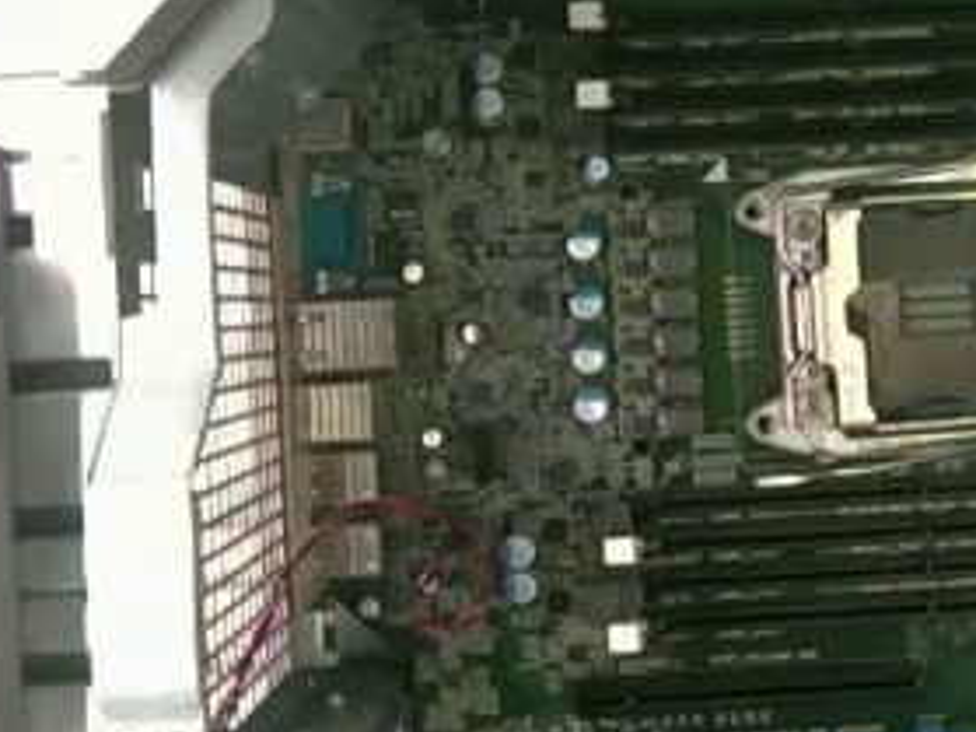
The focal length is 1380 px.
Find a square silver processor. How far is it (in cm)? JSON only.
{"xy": [942, 299], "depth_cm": 36.0}
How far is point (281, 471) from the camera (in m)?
0.32
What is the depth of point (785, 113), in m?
0.36
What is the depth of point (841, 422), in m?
0.35
